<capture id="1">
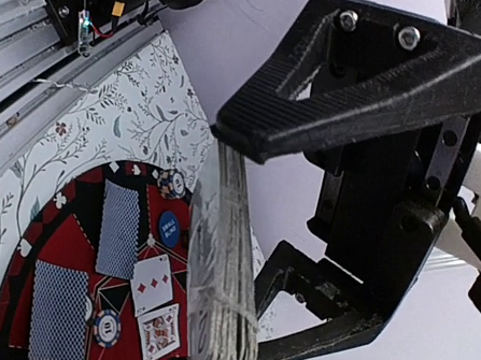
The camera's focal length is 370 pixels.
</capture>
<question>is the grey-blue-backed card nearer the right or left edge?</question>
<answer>Left.</answer>
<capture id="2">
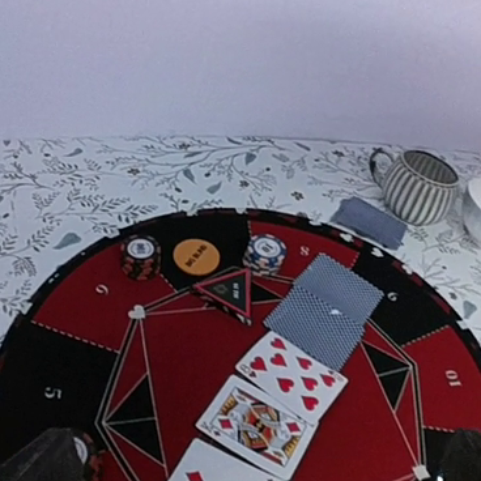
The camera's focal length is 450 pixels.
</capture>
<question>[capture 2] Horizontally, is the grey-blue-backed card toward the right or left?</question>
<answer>Right.</answer>
